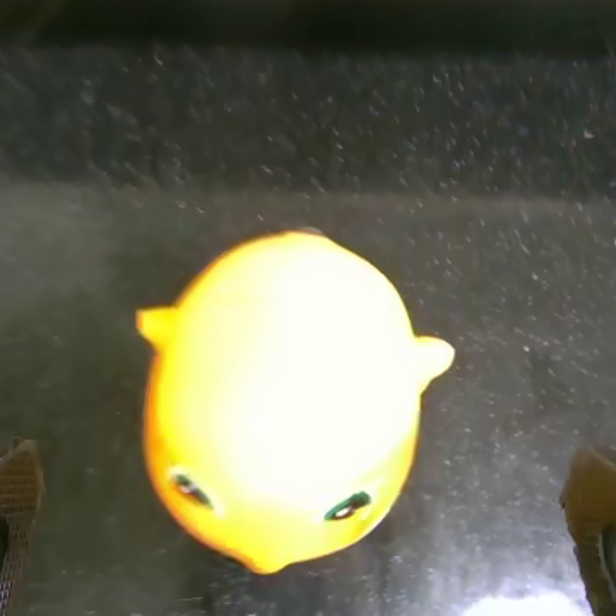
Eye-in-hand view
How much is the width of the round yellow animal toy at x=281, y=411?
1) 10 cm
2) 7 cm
2) 7 cm
